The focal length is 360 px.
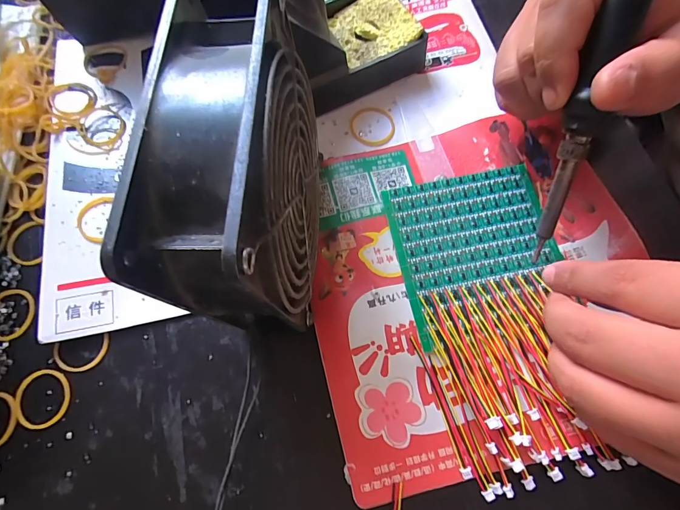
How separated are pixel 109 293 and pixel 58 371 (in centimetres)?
5.0

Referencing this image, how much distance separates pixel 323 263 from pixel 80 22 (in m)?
0.260

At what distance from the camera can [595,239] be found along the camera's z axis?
21.4 centimetres

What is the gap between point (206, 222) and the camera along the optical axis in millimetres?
116

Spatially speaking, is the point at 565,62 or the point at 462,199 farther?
the point at 462,199

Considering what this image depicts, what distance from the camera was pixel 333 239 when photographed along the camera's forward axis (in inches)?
8.80

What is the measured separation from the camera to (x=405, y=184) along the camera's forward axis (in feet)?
0.775

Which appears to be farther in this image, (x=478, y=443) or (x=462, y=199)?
(x=462, y=199)

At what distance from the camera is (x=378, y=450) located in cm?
18.6

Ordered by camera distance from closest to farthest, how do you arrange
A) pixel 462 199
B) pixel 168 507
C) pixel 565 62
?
pixel 565 62, pixel 168 507, pixel 462 199

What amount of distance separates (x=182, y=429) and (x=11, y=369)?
10.7cm

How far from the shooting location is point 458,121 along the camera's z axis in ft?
0.816

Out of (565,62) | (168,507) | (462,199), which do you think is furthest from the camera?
(462,199)

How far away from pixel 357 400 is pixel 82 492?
149mm

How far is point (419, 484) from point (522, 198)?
173mm

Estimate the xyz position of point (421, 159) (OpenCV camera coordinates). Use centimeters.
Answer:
(5.5, -6.4, 24.1)

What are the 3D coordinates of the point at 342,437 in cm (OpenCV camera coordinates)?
(0.1, 9.5, 18.7)

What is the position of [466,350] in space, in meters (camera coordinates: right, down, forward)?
(0.069, 0.052, 0.197)

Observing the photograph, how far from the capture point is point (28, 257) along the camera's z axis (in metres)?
0.228

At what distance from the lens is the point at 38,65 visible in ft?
0.878

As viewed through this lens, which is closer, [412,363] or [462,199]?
[412,363]

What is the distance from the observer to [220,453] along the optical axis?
7.43 inches

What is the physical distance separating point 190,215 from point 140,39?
255mm
